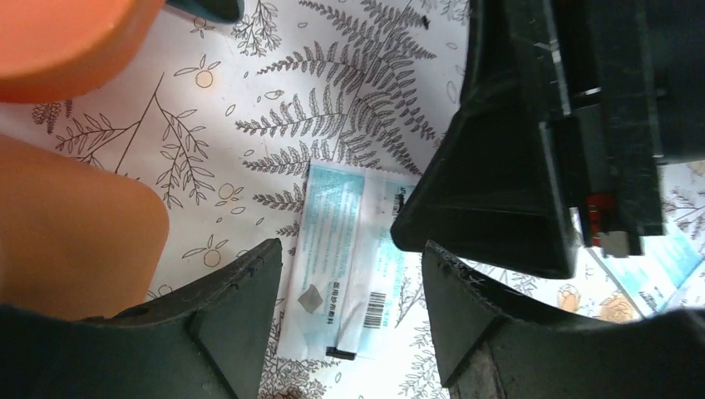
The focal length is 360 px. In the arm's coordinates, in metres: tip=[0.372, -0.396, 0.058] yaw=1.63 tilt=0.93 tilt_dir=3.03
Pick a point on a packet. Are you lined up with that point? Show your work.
Packet: pixel (351, 262)
Spot straight below the gripper: (332, 241)
Gap right in the picture ≈ 0.010 m
Gap up in the picture ≈ -0.012 m
Picture right, in the arm's axes = (cos(yaw), sin(yaw)) = (cos(1.63), sin(1.63)) = (-0.059, 0.998)
Picture up, in the arm's axes = (-sin(yaw), cos(yaw)) = (-0.998, -0.059)
Move = gap right × picture right + gap up × picture up = 0.010 × (-0.059, 0.998) + (-0.012) × (-0.998, -0.059) = (0.011, 0.011) m
Goal = tip + move = (0.372, -0.396) + (0.011, 0.011) = (0.383, -0.385) m
Length of the move = √(0.011² + 0.011²) = 0.016 m
Lined up (within 0.02 m)? 0.016 < 0.02, so yes
